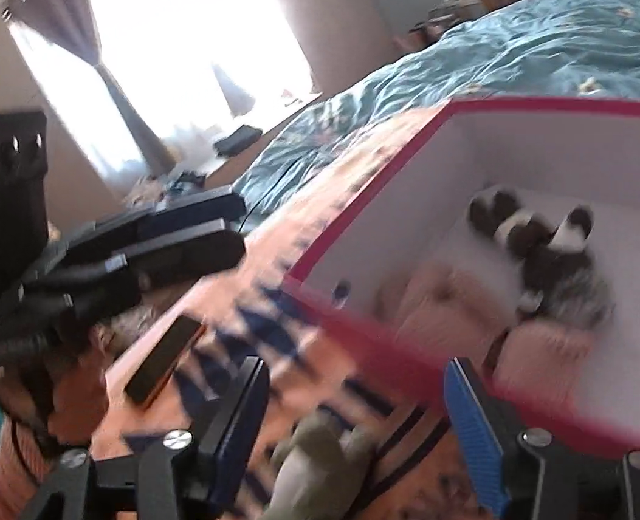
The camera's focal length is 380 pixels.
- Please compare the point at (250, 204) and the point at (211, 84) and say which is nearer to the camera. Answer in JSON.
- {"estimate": "point at (250, 204)"}
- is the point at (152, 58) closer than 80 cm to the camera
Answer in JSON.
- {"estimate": false}
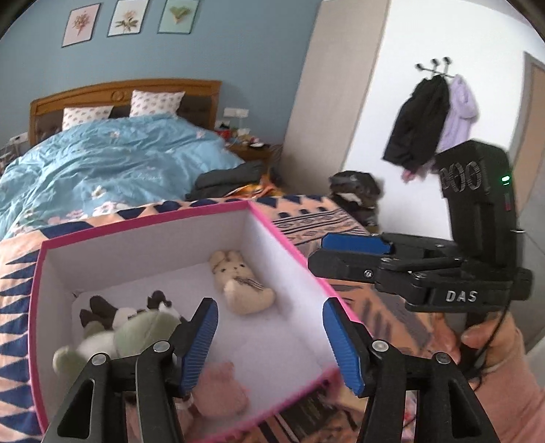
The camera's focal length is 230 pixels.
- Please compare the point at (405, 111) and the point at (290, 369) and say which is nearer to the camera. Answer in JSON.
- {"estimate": "point at (290, 369)"}
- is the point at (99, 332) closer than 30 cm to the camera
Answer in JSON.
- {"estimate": true}
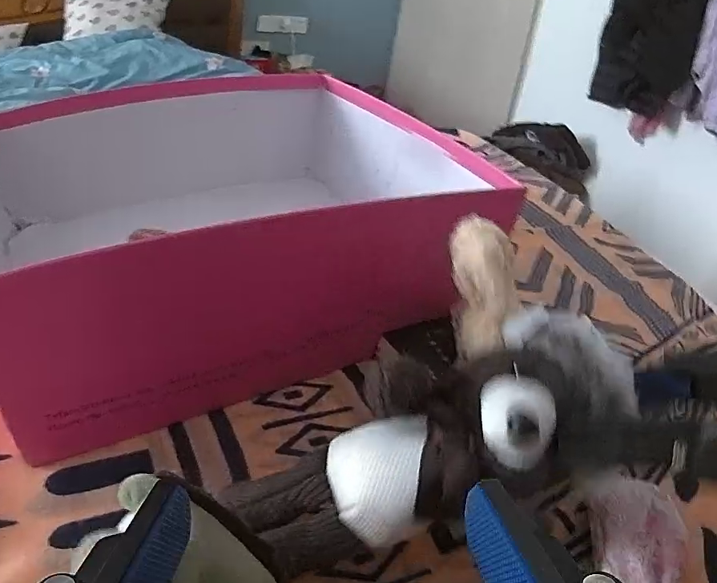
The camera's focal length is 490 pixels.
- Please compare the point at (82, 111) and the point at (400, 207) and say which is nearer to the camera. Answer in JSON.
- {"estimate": "point at (400, 207)"}
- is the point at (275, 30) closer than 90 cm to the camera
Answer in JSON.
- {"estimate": false}
